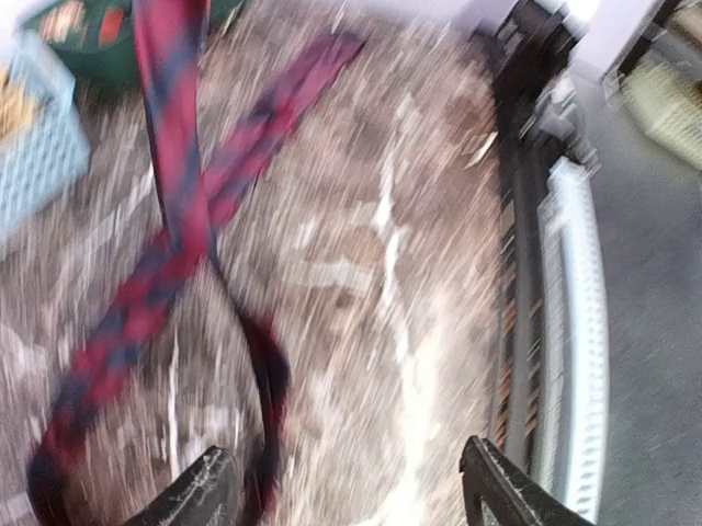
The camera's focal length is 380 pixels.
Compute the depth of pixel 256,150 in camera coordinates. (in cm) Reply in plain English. About 33.5 cm from the camera.
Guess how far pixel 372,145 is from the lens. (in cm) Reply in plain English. About 35.7 cm from the camera.
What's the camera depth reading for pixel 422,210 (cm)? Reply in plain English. It's roughly 33.0 cm from the lens.
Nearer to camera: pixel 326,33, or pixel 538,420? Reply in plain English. Closer: pixel 538,420
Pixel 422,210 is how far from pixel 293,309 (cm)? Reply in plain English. Somewhere around 14.6 cm.
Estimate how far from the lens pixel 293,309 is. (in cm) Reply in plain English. Its depth is about 27.3 cm.
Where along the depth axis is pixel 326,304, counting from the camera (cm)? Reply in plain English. 27.9 cm or so.
